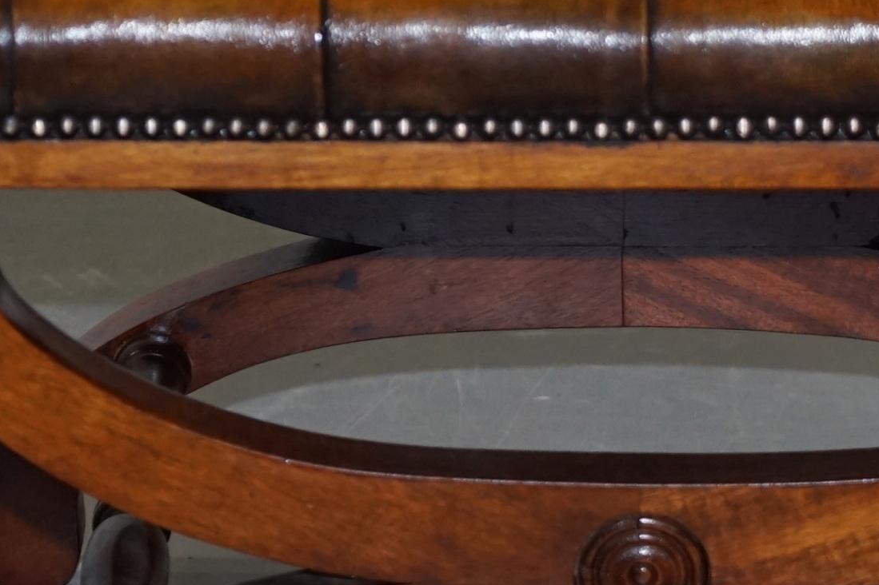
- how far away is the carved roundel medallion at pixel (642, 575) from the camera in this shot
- Roughly 51.5 in from the viewpoint.
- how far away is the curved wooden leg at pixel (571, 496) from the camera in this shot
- Roughly 51.2 in from the viewpoint.
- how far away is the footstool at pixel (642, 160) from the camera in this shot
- Roughly 49.1 in from the viewpoint.
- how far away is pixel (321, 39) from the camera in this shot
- Roughly 48.5 in from the viewpoint.
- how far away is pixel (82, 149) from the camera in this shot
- Roughly 48.9 in from the viewpoint.
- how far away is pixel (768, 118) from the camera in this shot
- Roughly 48.9 in from the viewpoint.
